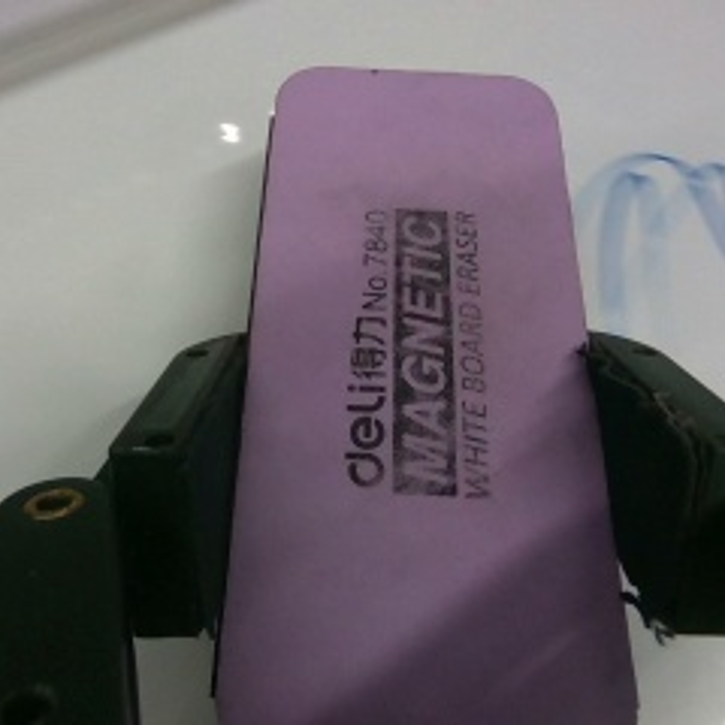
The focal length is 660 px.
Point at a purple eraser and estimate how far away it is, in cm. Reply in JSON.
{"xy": [424, 605], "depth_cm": 7.6}
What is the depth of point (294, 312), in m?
0.088
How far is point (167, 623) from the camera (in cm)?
7.3
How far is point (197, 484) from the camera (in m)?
0.069
